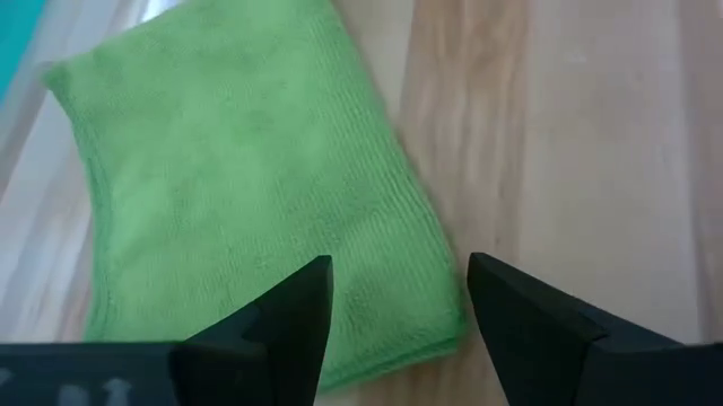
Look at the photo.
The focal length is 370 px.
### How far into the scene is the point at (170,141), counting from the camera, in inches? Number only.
6.7

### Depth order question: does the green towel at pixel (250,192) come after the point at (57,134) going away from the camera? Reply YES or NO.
NO

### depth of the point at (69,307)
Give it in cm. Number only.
17.9

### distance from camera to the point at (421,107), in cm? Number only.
13.8

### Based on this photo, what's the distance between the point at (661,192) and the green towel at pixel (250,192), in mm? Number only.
139

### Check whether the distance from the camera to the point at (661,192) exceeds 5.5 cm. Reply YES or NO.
YES

